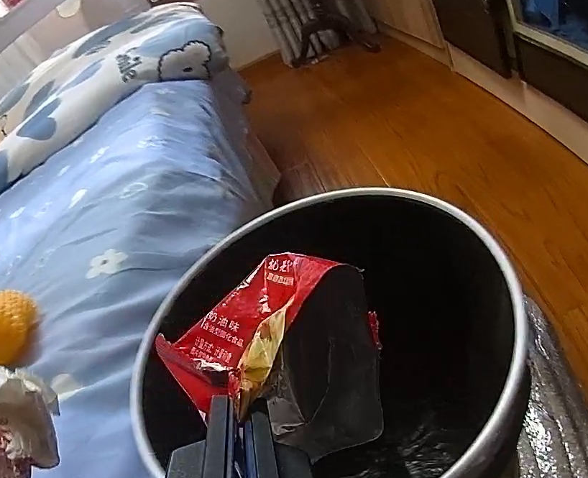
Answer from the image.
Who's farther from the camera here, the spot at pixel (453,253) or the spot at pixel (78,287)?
The spot at pixel (78,287).

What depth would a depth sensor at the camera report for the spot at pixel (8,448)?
6.1 inches.

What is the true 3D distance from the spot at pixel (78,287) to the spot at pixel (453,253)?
11.3 inches.

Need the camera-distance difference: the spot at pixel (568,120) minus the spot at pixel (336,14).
-36.2 inches.

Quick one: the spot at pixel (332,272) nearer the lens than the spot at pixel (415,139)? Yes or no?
Yes.

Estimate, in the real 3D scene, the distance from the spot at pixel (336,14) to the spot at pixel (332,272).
76.9 inches.

